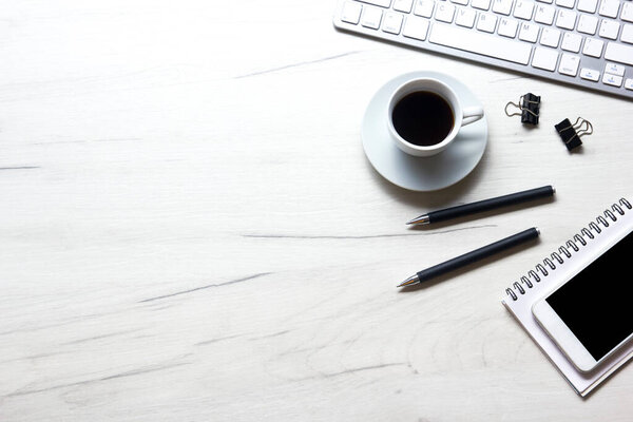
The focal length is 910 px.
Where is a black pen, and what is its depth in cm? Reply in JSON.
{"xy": [483, 206], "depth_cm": 86.4}
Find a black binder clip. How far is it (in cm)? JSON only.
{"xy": [573, 132], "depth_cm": 86.6}
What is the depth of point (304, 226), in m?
0.88
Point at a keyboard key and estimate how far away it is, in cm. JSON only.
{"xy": [480, 43], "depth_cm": 86.9}
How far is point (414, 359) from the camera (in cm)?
86.4
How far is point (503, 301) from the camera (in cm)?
86.6
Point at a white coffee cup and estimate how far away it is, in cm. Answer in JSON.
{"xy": [452, 101], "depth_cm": 82.9}
